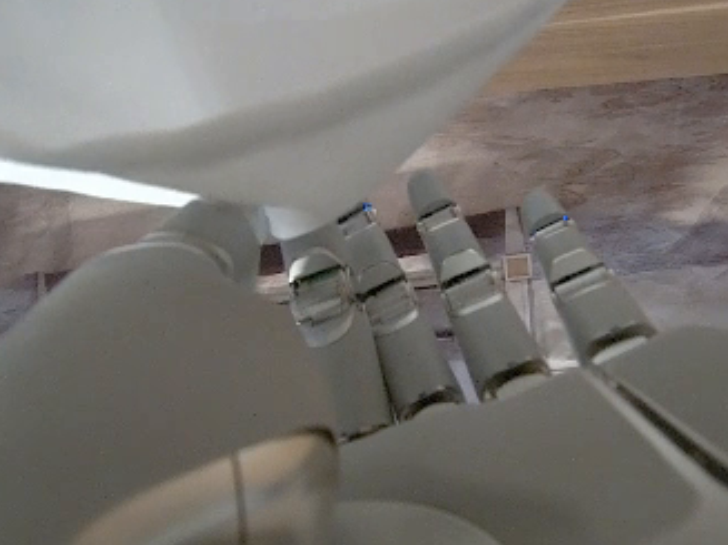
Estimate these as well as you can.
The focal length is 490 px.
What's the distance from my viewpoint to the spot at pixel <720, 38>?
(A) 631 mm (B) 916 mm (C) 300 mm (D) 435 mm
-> D
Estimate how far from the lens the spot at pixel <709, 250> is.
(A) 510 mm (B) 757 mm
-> A
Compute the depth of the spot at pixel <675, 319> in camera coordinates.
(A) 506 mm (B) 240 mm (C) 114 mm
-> A
